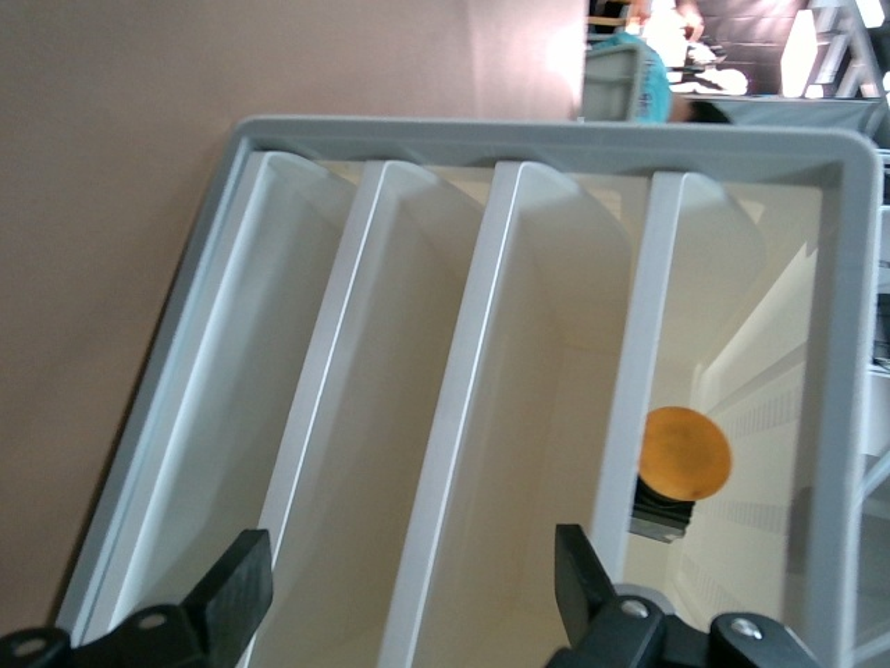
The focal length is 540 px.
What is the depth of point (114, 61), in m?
0.22
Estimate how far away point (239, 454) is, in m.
0.30
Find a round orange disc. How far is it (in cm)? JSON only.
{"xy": [683, 452], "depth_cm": 21.4}
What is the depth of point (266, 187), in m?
0.28
